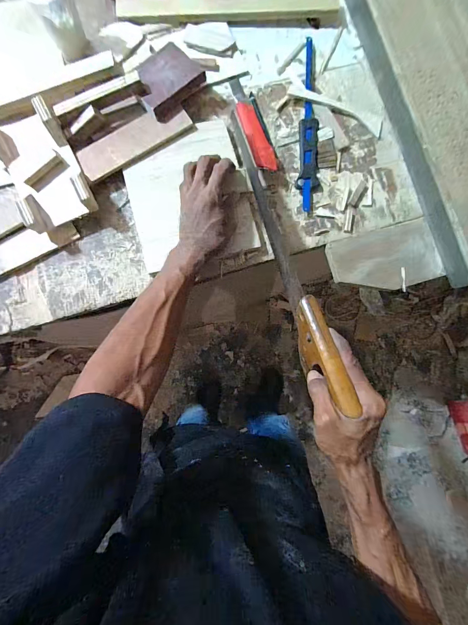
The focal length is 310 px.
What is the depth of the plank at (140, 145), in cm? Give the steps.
Edge pixels: (82, 171), (187, 113)
Real size parallel to the image plane ≈ 17.7 cm
Size in the image = √((187 - 82)² + (171 - 113)²) = 120 px
Depth = focal length · real size / size in the image = 310 · 17.7 / 120 = 45.7 cm
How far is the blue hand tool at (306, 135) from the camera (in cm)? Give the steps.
Edge pixels: (308, 36), (307, 214)
Real size parallel to the image plane ≈ 28.3 cm
Size in the image = √((308 - 307)² + (214 - 36)²) = 178 px
Depth = focal length · real size / size in the image = 310 · 28.3 / 178 = 49.3 cm
